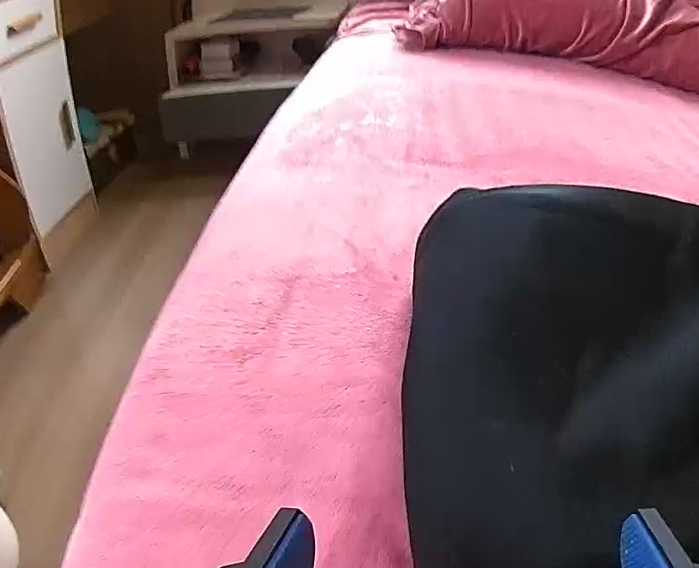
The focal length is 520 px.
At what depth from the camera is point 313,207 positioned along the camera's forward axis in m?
0.44

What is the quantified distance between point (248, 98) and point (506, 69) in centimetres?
82.8

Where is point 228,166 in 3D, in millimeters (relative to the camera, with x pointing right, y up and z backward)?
(-386, 371, -1591)

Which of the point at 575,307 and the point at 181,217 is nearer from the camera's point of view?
the point at 575,307

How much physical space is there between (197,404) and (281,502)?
0.273 feet

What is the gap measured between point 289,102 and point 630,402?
63.3 centimetres

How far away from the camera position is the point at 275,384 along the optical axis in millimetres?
291

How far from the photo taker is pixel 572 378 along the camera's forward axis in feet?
0.65

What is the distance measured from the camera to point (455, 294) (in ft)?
0.76

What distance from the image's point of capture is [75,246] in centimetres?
131.2

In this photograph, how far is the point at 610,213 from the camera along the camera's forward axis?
25.2 cm

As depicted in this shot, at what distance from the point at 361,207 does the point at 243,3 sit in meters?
1.52

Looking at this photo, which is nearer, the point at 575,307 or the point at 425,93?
the point at 575,307

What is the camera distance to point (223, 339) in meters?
0.33

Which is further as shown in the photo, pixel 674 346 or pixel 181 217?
pixel 181 217

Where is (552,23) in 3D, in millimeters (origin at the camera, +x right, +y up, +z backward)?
(354, 523, -868)

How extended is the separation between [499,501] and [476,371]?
0.185ft

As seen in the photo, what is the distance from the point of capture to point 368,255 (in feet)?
1.24

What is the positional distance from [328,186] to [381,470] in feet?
0.95

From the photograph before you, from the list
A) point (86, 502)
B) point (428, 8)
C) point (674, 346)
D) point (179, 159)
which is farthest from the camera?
point (179, 159)

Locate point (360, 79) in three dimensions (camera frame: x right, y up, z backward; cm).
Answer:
(0.3, 31.1, -75.4)

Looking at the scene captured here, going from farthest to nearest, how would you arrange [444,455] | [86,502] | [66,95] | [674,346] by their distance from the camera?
[66,95] → [86,502] → [674,346] → [444,455]

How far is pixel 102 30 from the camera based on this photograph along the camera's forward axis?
161.5 cm
